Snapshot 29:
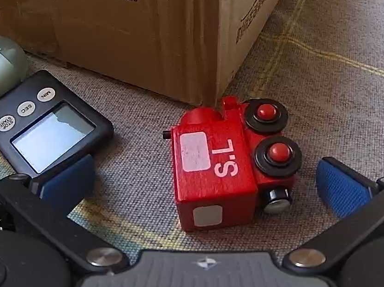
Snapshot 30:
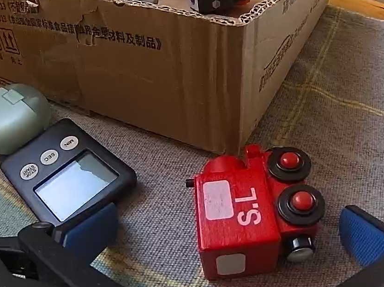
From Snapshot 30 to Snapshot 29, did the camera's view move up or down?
Down
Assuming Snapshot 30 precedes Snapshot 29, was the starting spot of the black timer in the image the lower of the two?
Yes
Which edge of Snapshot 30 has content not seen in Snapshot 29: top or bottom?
Top
